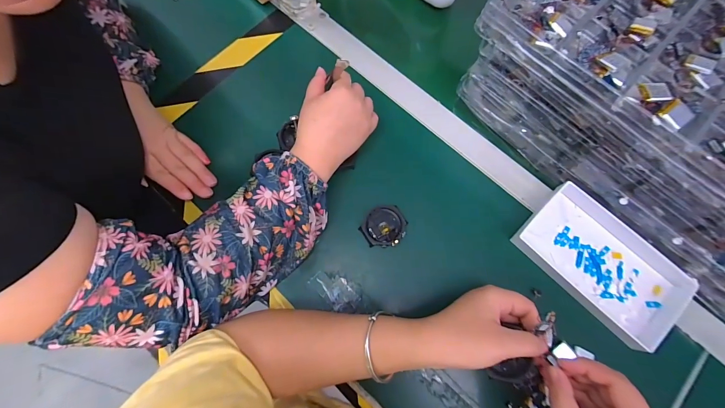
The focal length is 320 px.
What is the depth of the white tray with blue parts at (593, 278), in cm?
37.5
